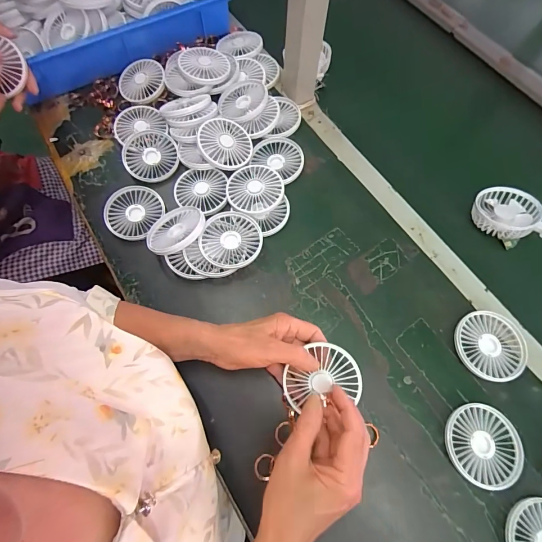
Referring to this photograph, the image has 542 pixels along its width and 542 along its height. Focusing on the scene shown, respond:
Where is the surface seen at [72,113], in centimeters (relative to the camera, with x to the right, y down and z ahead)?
(-36.0, -28.6, 60.4)

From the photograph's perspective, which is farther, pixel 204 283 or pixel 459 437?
pixel 204 283

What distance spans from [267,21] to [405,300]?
1051 millimetres

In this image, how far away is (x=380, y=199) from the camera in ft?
1.725

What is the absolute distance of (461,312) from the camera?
0.457 metres

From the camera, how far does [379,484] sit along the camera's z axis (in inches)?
15.34

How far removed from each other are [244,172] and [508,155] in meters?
0.543

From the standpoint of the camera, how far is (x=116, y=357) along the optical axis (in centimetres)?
27.3

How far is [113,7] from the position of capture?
0.582 meters

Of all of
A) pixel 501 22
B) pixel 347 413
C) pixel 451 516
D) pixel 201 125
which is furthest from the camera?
pixel 501 22

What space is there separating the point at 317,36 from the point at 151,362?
1.693 feet

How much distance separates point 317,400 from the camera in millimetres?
333

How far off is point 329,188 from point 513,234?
27.8 centimetres

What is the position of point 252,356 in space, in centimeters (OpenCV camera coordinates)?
(-1.9, 9.0, 35.2)

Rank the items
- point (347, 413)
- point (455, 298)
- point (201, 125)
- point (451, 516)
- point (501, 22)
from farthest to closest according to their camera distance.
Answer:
point (501, 22)
point (201, 125)
point (455, 298)
point (451, 516)
point (347, 413)

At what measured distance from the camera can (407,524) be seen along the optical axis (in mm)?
376

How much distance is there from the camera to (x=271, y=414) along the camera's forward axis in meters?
0.453

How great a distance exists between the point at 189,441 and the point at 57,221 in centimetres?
57.5

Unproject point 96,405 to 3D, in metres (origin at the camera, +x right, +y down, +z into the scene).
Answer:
(-0.127, 0.098, 0.244)

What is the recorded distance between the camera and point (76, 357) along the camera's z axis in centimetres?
25.5

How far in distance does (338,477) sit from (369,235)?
1.082ft
